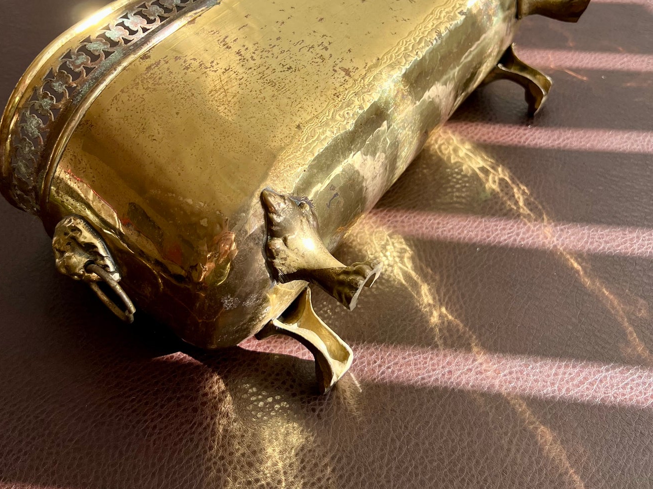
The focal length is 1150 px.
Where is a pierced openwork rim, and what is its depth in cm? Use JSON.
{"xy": [144, 20], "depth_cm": 48.3}
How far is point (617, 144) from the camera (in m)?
0.590
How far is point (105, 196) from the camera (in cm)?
44.9
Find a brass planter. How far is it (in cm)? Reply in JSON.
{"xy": [266, 105], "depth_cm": 45.8}
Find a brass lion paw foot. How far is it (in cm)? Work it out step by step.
Pixel: (309, 250)
Edges: (261, 193), (357, 302)
Apparent span = √((357 − 261)² + (302 − 193)²) = 145 px
True span ≈ 5.6 cm
Depth = focal length × true span / apparent span = 1150 × 5.6 / 145 = 44.4 cm
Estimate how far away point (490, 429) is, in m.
0.479
